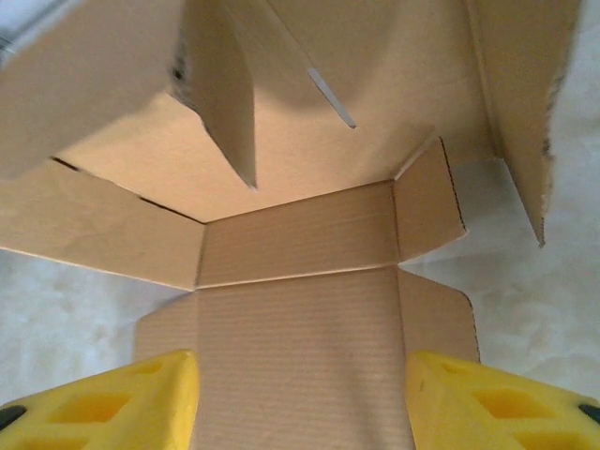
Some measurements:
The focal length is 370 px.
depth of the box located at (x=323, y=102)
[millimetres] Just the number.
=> 145
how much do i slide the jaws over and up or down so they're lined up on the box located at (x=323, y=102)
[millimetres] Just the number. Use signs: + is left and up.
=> (-9, 54)
